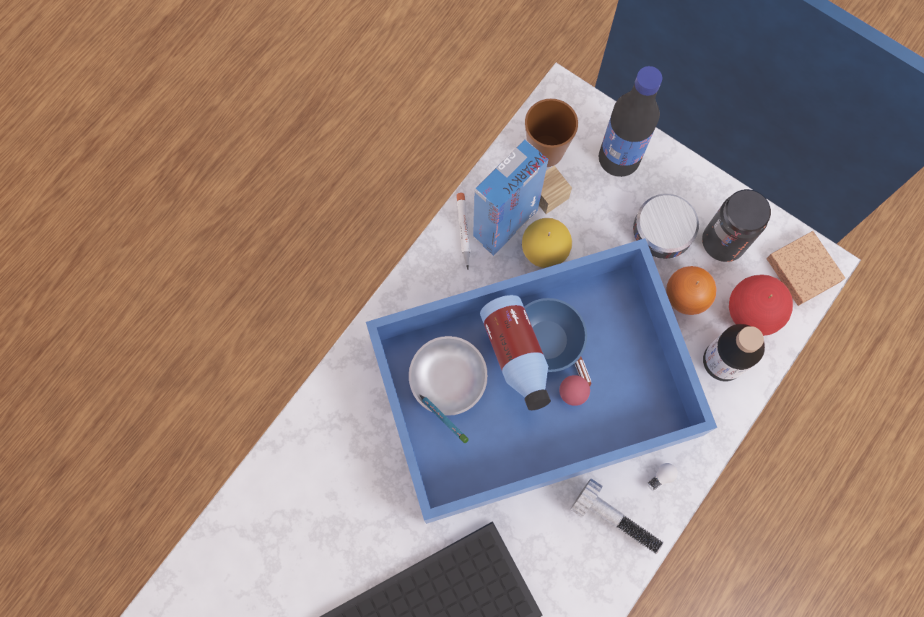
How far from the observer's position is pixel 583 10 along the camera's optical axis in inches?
97.93

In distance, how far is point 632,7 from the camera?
158.6 centimetres

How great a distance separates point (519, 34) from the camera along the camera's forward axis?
2469 millimetres

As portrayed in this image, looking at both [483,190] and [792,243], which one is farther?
[792,243]

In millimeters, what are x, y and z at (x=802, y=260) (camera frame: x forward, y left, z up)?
(1334, -461, 65)

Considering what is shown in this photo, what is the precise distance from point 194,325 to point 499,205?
1.280 m

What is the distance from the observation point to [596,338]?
4.346 ft

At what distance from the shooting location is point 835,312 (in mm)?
2280

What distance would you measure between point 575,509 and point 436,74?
1478 millimetres

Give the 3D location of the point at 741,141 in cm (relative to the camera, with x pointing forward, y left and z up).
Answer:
(171.4, -48.6, 29.0)

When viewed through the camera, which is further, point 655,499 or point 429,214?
point 429,214

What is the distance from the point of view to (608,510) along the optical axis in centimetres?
123.5

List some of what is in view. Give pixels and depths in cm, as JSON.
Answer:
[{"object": "pen", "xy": [444, 419], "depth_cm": 123.4}, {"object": "bottle", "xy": [632, 125], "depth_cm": 124.5}]

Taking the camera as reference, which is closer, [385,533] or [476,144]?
[385,533]

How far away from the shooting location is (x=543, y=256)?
130.4 cm

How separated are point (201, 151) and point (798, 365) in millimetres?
1497

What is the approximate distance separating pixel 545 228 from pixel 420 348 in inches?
9.04

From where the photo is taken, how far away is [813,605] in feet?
6.920
